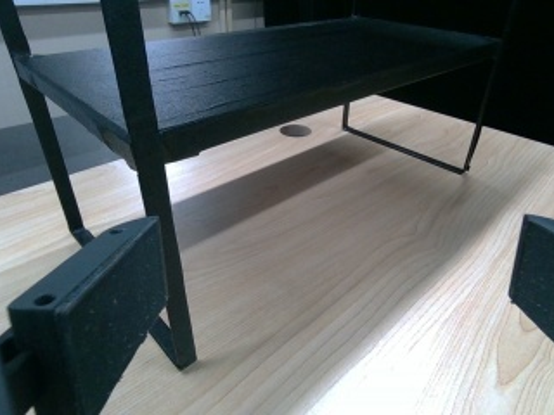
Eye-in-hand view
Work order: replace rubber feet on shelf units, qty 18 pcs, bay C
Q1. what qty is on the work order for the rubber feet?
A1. 18 pcs

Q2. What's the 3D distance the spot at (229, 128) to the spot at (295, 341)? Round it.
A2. About 19cm.

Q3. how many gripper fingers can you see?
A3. There are two gripper fingers in view.

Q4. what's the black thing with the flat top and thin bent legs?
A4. It's a small rack with a flat shelf on a thin frame.

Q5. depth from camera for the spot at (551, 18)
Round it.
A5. About 98cm.

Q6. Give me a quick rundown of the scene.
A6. A black rack with a flat shelf stands on a light wood-grain table, casting a shadow underneath. Two dark gripper fingers show at the left and right edges. Behind the table there's a pale wall on the left and a dark area on the right.

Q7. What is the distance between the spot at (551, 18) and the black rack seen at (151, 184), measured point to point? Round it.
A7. About 122cm.

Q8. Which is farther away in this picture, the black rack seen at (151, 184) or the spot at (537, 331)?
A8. The spot at (537, 331).

